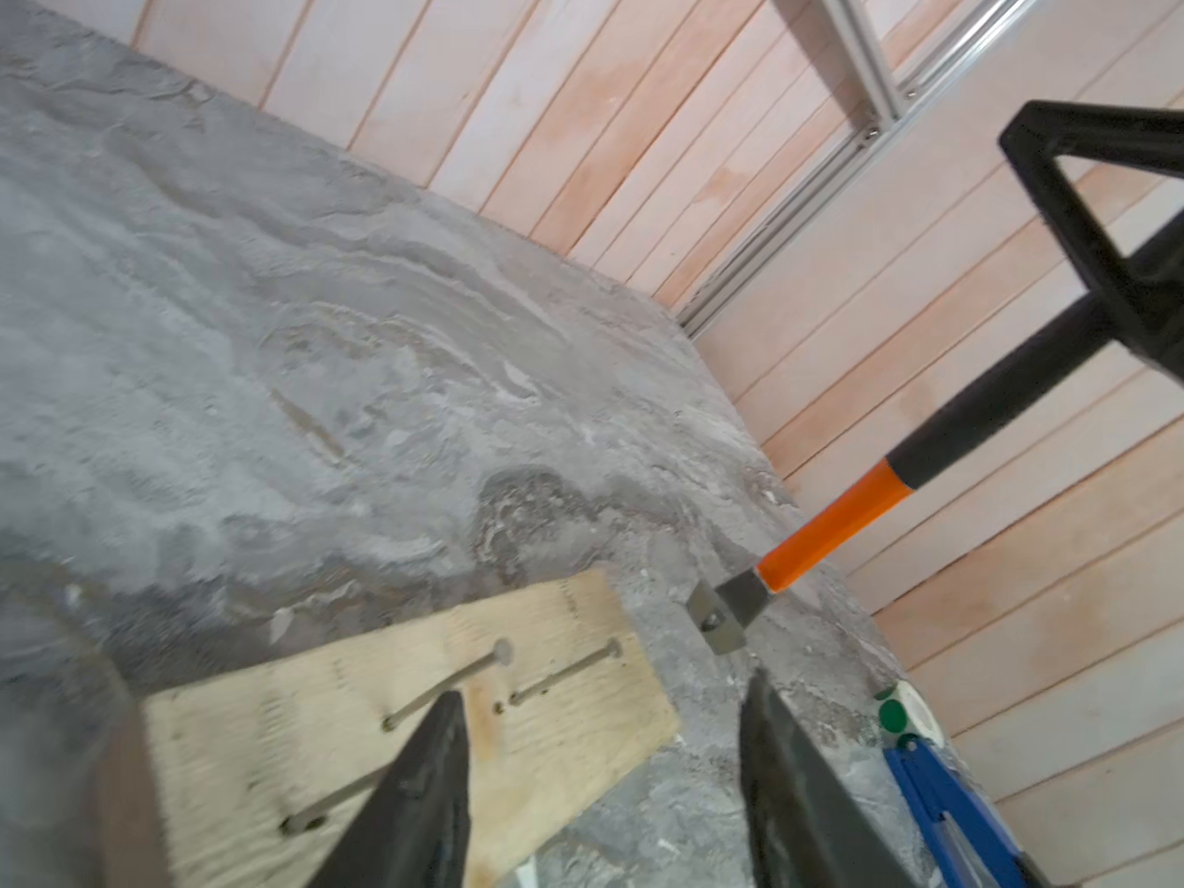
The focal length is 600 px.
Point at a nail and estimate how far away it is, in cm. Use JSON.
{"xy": [499, 654], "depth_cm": 22.7}
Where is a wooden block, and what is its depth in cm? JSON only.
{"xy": [240, 746], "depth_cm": 15.4}
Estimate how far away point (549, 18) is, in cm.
49.7
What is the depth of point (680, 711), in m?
0.335
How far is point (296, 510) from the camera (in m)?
0.251
